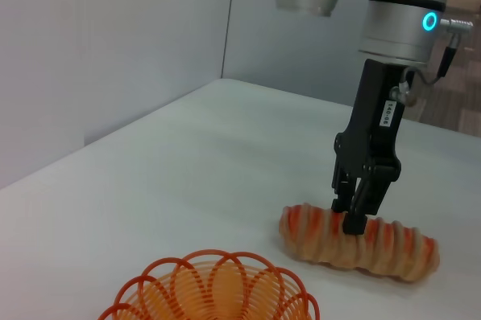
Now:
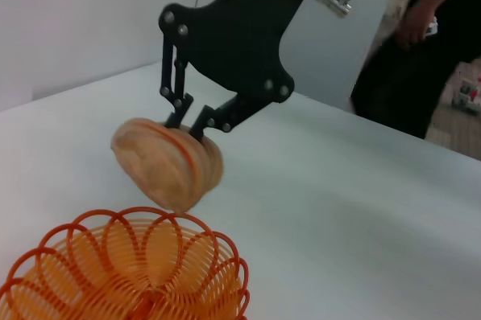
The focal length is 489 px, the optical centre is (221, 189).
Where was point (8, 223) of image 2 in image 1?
[78, 274]
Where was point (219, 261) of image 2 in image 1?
[286, 297]
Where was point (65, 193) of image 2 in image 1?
[126, 237]
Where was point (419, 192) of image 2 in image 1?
[478, 195]
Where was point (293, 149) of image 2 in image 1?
hidden
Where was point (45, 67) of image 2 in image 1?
[92, 112]
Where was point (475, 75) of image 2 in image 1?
out of view
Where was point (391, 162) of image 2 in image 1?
[445, 164]
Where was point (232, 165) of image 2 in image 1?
[282, 188]
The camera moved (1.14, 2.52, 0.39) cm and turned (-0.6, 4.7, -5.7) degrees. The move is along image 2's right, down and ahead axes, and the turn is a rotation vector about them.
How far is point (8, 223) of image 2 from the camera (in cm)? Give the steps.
In image 1: (78, 274)
Lens distortion: small
With the camera's turn undone = (78, 274) rotated by (0.6, -4.7, 5.7) degrees = (26, 254)
Shift in y = 254 − 223 = 31 px
Pixels from centre = 254 − 189 = 65 px
Depth = (focal length × move down − pixels from centre × move ahead) ÷ shift = (489 × 2.52 − 65 × 0.39) ÷ 31 = (1232.28 − 25.35) ÷ 31 = 1206.93 ÷ 31 = 38.9 cm
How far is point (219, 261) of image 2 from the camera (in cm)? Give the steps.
In image 1: (286, 297)
Lens distortion: small
With the camera's turn undone = (286, 297) rotated by (0.6, -4.7, 5.7) degrees = (235, 295)
Shift in y = 295 − 261 = 34 px
Pixels from centre = 295 − 189 = 106 px
Depth = (focal length × move down − pixels from centre × move ahead) ÷ shift = (489 × 2.52 − 106 × 0.39) ÷ 34 = (1232.28 − 41.34) ÷ 34 = 1190.94 ÷ 34 = 35.0 cm
